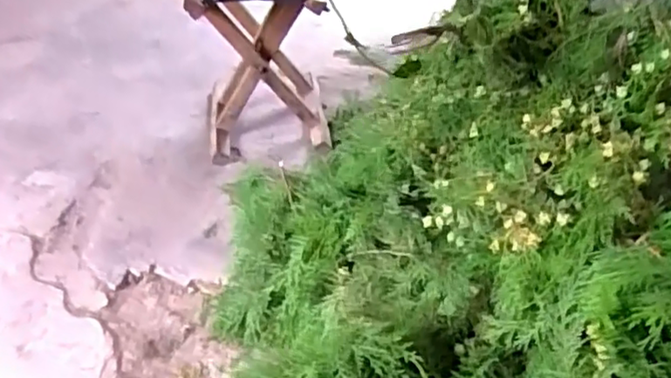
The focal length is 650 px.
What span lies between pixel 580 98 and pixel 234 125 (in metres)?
0.77

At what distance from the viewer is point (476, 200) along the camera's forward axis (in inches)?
29.50

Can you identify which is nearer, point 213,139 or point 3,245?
point 3,245

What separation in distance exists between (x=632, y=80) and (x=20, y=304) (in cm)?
95.0

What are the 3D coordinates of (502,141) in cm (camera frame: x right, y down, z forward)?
(21.6, -6.1, 82.1)

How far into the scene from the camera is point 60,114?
1433 millimetres

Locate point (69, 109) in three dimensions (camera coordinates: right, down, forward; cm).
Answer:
(-57.1, -17.2, 144.5)

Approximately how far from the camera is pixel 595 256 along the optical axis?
62.7cm

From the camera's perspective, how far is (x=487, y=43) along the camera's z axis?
830mm

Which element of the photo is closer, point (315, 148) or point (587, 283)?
point (587, 283)

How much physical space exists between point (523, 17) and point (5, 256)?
0.91 m

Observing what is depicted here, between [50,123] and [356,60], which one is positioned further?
[356,60]

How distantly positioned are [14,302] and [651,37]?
100.7 cm

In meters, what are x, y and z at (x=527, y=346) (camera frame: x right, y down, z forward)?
(0.202, 0.165, 0.668)

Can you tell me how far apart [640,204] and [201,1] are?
0.77 metres

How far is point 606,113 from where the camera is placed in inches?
31.83

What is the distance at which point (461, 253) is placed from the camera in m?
0.76

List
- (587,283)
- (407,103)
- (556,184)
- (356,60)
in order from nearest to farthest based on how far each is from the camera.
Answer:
(587,283), (556,184), (407,103), (356,60)

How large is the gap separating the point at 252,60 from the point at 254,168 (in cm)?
20.6

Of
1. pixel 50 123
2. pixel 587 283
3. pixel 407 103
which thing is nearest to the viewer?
pixel 587 283

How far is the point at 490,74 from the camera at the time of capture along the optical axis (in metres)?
0.86

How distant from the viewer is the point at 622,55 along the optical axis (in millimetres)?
843

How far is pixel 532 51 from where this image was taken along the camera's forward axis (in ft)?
2.77
